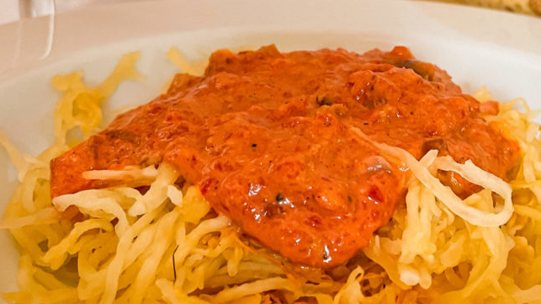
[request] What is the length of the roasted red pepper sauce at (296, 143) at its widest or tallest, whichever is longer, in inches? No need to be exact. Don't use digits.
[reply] five inches
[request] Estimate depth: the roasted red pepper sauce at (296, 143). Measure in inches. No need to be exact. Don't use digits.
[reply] twelve inches
